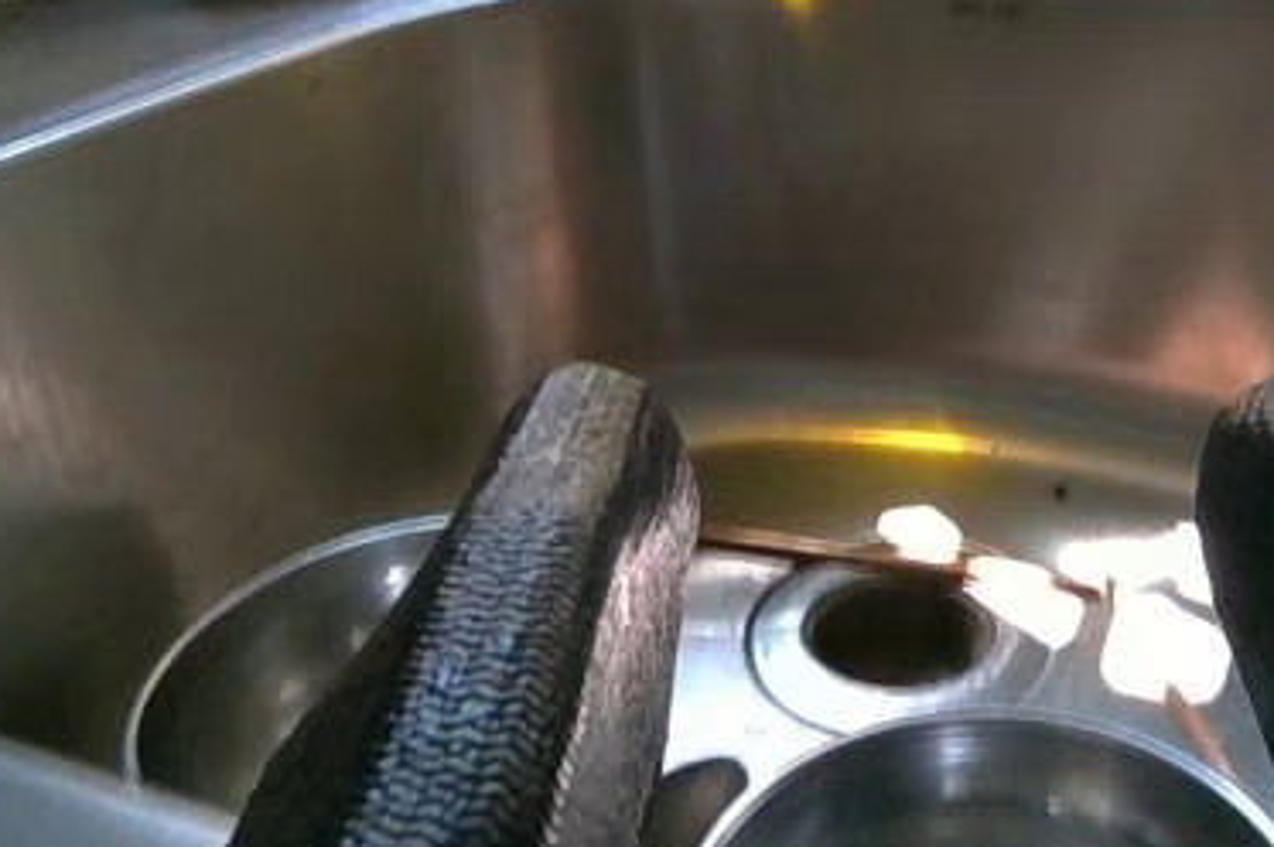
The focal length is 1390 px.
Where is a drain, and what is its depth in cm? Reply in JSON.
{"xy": [882, 630], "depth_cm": 51.4}
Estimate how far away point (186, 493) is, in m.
0.458
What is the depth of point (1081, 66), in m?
0.539
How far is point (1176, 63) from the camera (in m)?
0.521
